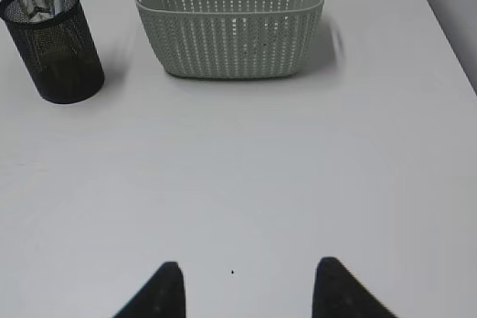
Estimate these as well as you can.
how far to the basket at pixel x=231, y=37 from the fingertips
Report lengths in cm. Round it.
41

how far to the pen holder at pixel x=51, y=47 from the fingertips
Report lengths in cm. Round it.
44

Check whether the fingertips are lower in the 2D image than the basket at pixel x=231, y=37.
yes

